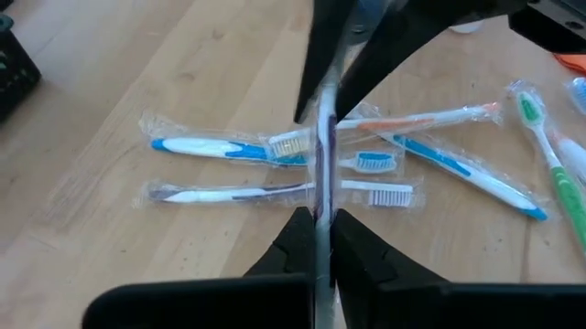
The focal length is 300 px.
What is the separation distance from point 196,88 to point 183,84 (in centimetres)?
1.2

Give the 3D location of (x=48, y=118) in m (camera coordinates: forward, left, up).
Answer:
(0.236, 0.199, 0.040)

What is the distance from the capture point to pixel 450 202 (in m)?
0.21

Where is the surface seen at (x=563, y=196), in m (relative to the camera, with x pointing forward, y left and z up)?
(0.213, -0.194, -0.021)

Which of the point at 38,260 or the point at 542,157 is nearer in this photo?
the point at 38,260

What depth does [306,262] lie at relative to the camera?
0.218 feet

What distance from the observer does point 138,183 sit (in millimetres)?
217

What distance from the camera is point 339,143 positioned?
23.0 cm

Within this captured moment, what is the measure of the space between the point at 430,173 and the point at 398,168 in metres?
0.02

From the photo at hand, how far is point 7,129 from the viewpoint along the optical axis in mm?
231

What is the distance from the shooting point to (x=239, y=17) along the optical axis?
279 mm

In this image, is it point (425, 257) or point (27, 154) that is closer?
point (425, 257)

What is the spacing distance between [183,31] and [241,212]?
18.1 cm

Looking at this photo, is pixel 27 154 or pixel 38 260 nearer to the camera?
pixel 38 260

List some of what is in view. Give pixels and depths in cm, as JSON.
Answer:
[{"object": "light wooden table", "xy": [109, 109], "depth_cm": 24.0}, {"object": "toothbrushes", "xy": [275, 192], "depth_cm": 21.4}]

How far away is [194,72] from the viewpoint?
0.835ft

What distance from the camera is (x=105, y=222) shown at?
206 millimetres

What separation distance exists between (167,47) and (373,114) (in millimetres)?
192
